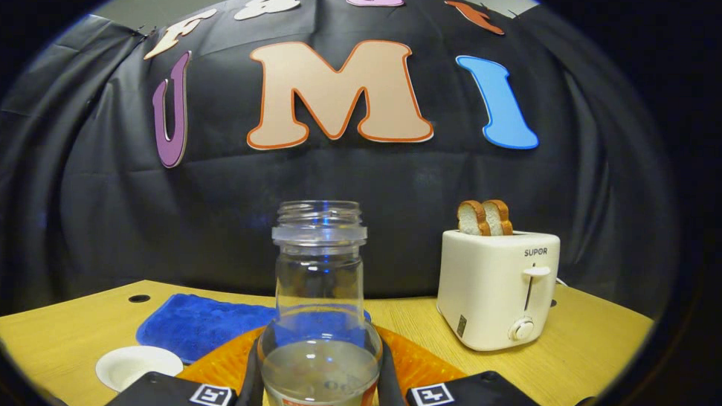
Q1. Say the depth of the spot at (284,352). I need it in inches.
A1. About 3.2in.

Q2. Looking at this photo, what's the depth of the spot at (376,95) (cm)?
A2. About 44.6cm.

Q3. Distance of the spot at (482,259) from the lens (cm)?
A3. About 25.2cm.

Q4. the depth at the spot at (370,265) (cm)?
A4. About 46.4cm.

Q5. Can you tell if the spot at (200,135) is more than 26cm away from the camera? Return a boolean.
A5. True

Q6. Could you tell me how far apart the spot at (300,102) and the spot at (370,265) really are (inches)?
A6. About 15.8in.

